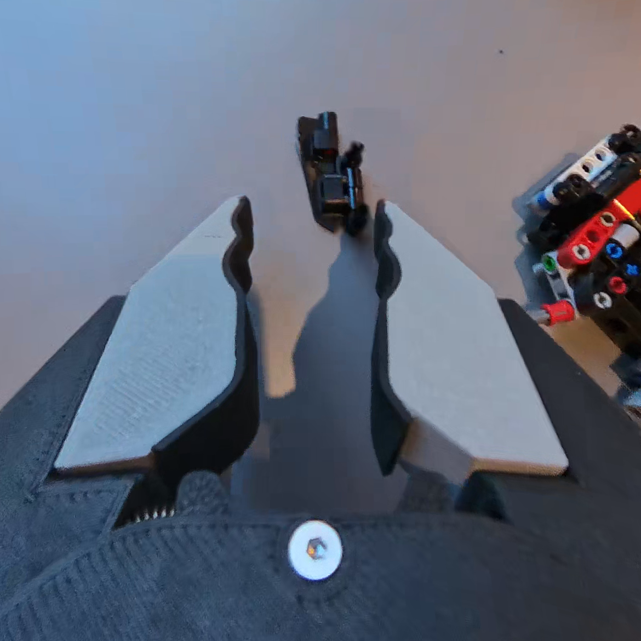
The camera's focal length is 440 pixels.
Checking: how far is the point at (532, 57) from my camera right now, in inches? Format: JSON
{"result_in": 7.1}
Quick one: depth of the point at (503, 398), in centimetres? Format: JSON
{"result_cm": 7.6}
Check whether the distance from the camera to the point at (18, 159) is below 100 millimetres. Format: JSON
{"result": false}
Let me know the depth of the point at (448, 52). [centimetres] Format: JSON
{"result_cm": 17.6}
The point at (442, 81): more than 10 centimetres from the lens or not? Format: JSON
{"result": true}
